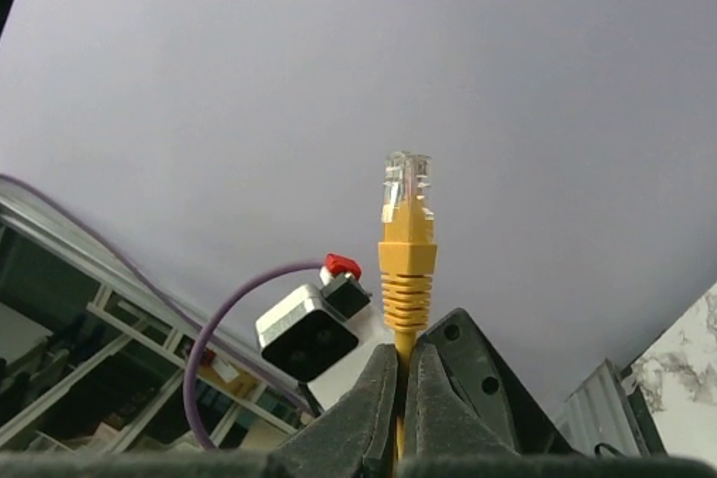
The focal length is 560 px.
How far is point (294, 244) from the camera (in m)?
0.76
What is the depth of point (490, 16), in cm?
63.8
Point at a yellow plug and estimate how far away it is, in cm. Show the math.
Position in the image: (408, 214)
Edges: (408, 153), (408, 365)
Size in pixels = 365 - 153 = 212 px
Physical size ~ 4.9 cm
Distance from the camera = focal length * physical size / size in pixels = 560 * 4.9 / 212 = 12.9 cm
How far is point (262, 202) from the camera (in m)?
0.74
